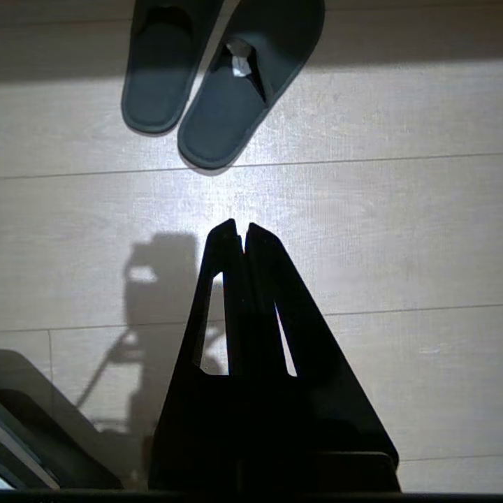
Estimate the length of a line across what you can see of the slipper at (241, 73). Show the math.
True span ~ 9.7 cm
Endpoints: (213, 59), (282, 94)
Span in the image = sqrt((282 - 213)**2 + (94 - 59)**2) = 77 px
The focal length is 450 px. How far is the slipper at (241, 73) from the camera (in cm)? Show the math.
Distance from the camera = focal length * true span / span in the image = 450 * 9.7 / 77 = 56.7 cm
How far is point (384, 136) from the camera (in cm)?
58.1
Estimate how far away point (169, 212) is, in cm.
57.9
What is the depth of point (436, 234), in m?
0.58
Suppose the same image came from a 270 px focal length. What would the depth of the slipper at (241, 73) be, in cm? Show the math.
Distance from the camera = focal length * true span / span in the image = 270 * 9.7 / 77 = 34.0 cm
